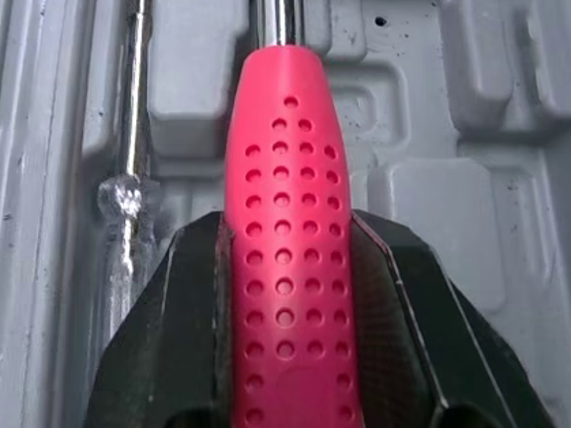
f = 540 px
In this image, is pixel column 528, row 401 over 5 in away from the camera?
No
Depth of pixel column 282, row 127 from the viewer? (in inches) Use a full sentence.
Pixel column 282, row 127 has a depth from the camera of 3.7 in.
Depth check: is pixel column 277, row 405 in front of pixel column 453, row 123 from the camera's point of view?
Yes
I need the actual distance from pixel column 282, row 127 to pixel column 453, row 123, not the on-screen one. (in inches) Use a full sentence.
Pixel column 453, row 123 lies at a distance from pixel column 282, row 127 of about 1.8 in.
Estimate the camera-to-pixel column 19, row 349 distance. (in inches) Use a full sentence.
The camera sees pixel column 19, row 349 at a depth of 3.2 in.
